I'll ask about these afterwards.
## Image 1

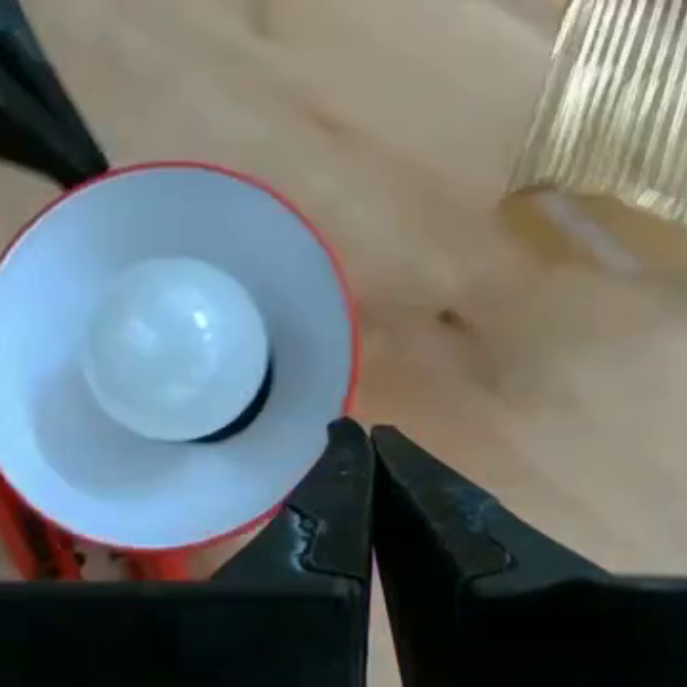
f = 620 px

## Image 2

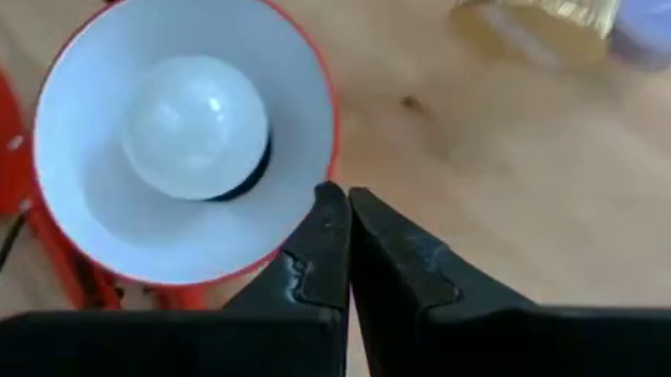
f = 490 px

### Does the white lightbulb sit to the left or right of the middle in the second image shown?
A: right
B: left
B

